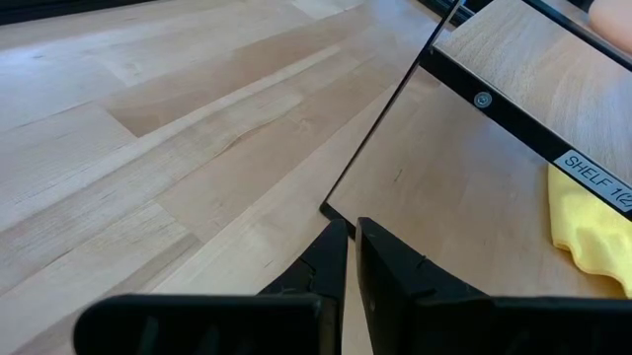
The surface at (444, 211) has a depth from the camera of 30.6 centimeters.
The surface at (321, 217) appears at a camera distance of 25.0 centimeters.
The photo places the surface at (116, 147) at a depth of 22.1 centimeters.
